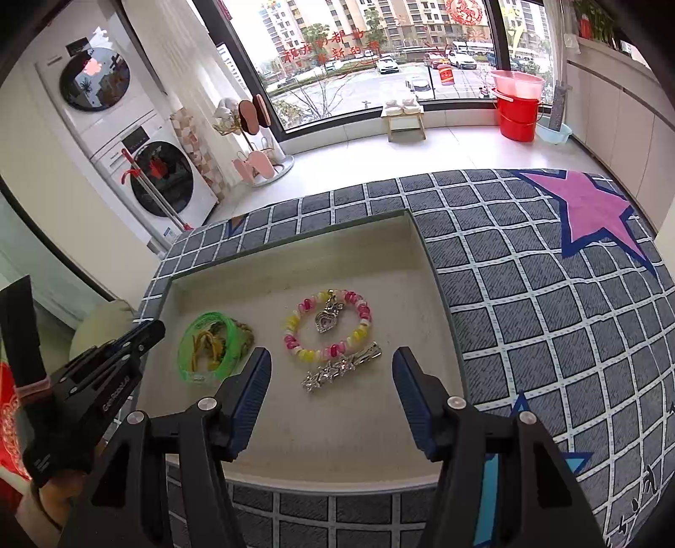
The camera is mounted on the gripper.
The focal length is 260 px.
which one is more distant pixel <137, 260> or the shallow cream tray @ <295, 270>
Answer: pixel <137, 260>
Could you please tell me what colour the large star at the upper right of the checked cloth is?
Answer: The star is pink with a dark blue border.
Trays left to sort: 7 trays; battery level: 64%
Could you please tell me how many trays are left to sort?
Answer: 7 trays
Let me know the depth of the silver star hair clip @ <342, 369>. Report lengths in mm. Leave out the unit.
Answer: 179
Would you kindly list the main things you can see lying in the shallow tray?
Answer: A beaded bracelet, a silver hair clip and a green ring-shaped item.
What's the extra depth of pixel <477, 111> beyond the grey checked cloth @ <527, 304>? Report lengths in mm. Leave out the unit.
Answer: 1086
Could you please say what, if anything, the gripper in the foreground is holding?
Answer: The gripper's jaws are open and not holding anything.
